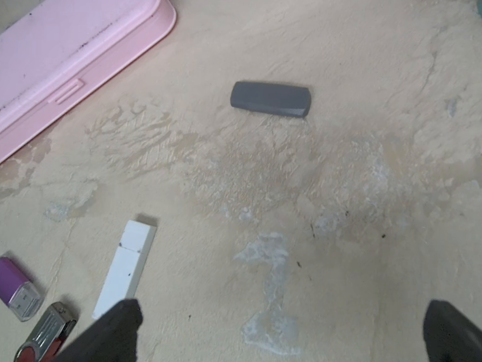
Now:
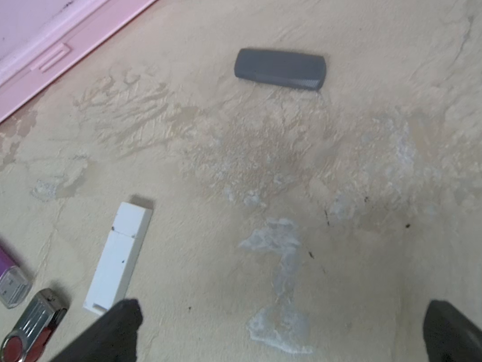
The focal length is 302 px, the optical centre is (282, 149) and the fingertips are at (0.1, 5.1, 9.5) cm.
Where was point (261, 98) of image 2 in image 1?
[254, 125]
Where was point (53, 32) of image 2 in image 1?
[69, 69]
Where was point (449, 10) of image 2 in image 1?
[416, 47]
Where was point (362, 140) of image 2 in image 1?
[343, 160]
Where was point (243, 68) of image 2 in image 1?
[238, 98]
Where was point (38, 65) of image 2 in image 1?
[54, 98]
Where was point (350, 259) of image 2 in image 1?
[333, 267]
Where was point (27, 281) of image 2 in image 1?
[40, 295]
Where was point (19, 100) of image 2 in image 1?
[36, 129]
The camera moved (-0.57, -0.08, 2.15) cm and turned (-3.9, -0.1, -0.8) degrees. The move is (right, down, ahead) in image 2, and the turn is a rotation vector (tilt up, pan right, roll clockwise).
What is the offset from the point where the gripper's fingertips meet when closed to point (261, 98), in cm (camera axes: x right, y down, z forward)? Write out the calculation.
Same point in image 1: (254, 125)
Lens distortion: small
With the camera's turn undone = (254, 125) rotated by (3.9, 0.1, 0.8) degrees = (255, 104)
Shift in x = 255 - 261 = -6 px, too small to triangulate
Depth ≈ 18.3 cm
Right of the camera ≈ -1.3 cm
Down from the camera ≈ -2.9 cm
From the fingertips = (right, down, depth) - fingertips = (-1.3, -2.9, 18.3) - (0.1, 5.1, 9.5) = (-1.4, -8.0, 8.8) cm
Is that point where the fingertips would close? no
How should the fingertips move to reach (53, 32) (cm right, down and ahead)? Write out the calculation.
Same point in image 1: (69, 69)
Lens distortion: small
With the camera's turn undone = (69, 69) rotated by (3.9, 0.1, 0.8) degrees = (67, 44)
Shift in x = 67 - 53 = 14 px
Pixels from centre = 67 - 282 = -215 px
Depth = (focal length * move right - pixels from centre * move ahead) / shift = (302 * (-0.57) - (-215) * 2.15) / 14 = (-172.14 - (-462.25)) / 14 = 290.11 / 14 = 20.7 cm
Right of the camera ≈ -15.8 cm
Down from the camera ≈ -7.4 cm
From the fingertips = (right, down, depth) - fingertips = (-15.8, -7.4, 20.7) - (0.1, 5.1, 9.5) = (-15.9, -12.5, 11.2) cm
Is that point where the fingertips would close? no
